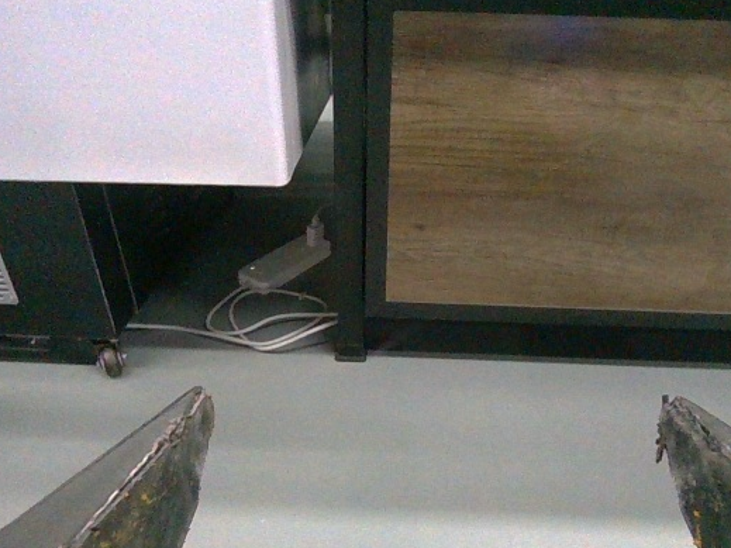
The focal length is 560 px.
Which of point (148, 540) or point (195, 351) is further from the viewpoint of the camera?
point (195, 351)

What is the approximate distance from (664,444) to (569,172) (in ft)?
2.38

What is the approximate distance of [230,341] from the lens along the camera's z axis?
959 millimetres

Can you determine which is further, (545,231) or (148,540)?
(545,231)

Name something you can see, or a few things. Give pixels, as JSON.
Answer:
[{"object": "floor", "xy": [430, 426]}]

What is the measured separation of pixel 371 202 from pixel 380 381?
0.29 metres

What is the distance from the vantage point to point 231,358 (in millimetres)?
941

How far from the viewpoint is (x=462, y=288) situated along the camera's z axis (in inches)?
34.00

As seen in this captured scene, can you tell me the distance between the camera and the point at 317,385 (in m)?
0.89

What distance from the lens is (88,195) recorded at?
0.83 meters

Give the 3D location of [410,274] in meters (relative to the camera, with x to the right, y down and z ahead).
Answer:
(0.070, 0.000, 0.864)

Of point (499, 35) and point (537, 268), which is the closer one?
point (499, 35)

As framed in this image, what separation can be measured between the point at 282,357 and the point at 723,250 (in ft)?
2.29

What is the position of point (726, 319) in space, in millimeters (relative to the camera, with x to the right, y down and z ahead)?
(563, 70, 849)

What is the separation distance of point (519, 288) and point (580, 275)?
9.4cm

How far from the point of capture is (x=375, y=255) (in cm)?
84.9

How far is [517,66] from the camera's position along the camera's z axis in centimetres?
70.2

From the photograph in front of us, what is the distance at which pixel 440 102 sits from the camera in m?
0.73
